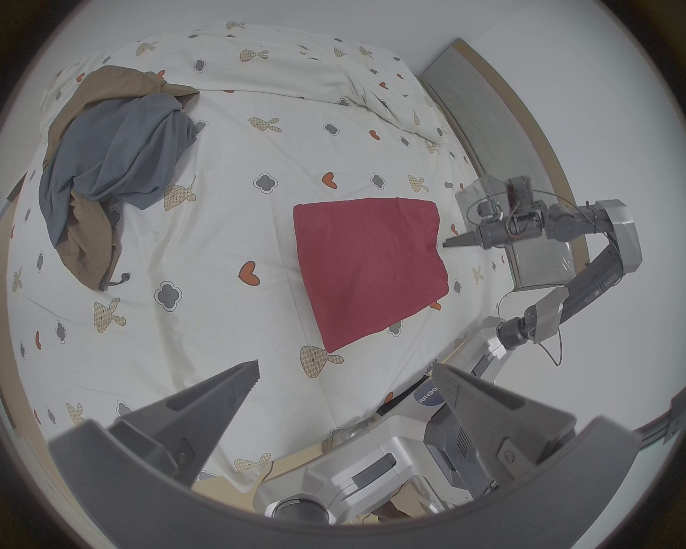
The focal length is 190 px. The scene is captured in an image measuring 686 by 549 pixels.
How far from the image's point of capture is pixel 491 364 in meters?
0.40

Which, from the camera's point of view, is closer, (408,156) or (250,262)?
(250,262)

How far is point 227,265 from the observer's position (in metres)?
0.28

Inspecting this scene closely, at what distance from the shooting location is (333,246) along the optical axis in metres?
0.30

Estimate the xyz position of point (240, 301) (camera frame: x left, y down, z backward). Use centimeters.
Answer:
(16.9, 4.3, -28.1)

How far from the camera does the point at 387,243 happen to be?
0.35 meters

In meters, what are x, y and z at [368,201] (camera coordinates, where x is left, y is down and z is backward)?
(-0.049, -0.142, -0.341)

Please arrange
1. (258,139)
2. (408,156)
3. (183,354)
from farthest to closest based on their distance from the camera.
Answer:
(408,156) → (258,139) → (183,354)

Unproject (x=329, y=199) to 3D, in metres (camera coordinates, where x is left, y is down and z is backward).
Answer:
(0.030, -0.162, -0.379)

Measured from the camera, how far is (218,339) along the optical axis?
0.26 metres

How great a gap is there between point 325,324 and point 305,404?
0.17m

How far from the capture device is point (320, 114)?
0.41 meters

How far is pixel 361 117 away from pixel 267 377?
0.72m

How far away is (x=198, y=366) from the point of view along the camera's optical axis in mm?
232

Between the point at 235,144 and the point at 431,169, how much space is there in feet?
2.01

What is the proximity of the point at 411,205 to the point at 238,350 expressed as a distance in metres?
0.45

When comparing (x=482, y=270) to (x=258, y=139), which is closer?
(x=258, y=139)

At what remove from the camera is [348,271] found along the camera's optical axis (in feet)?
0.99

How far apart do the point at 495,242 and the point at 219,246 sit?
20.83 inches

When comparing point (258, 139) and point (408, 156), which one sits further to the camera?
point (408, 156)

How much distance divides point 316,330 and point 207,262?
0.731 ft

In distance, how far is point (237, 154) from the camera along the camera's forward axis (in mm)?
303

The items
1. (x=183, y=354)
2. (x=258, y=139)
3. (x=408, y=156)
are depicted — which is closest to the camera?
(x=183, y=354)
